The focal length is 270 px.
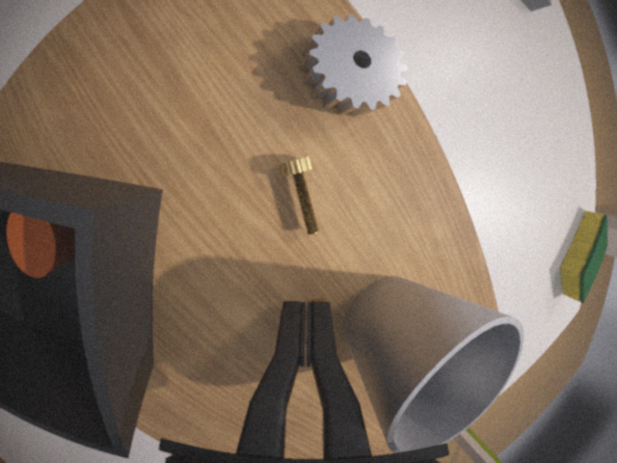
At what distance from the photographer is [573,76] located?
7.35 inches

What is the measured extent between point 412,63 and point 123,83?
15.8cm

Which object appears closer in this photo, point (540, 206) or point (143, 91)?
point (143, 91)

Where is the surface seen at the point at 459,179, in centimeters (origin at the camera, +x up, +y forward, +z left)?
(3.4, 15.9, -10.0)

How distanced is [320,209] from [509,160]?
164 millimetres

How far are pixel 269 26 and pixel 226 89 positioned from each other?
0.04 metres

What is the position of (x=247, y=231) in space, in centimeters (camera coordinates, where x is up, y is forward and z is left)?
(0.0, 13.0, 3.0)

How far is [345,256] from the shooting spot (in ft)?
0.48

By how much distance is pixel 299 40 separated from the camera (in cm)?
11.4

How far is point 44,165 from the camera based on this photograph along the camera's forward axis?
0.09m

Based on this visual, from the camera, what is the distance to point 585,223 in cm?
22.8

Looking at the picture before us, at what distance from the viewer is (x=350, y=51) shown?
4.07 inches

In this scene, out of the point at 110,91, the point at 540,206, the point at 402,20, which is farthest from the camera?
the point at 540,206

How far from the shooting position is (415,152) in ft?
0.47

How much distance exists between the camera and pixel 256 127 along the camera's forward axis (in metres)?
0.12

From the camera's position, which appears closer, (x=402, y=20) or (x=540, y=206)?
(x=402, y=20)

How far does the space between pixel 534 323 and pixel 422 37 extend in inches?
13.16

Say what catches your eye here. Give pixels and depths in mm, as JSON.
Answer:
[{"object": "cup", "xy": [415, 345], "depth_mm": 91}, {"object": "cylinder", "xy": [39, 244], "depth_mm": 80}, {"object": "sponge", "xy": [584, 256], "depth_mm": 209}, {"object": "bolt", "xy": [302, 190], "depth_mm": 122}, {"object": "bin", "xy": [103, 308], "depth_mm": 61}, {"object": "gear", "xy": [344, 70], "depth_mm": 105}]
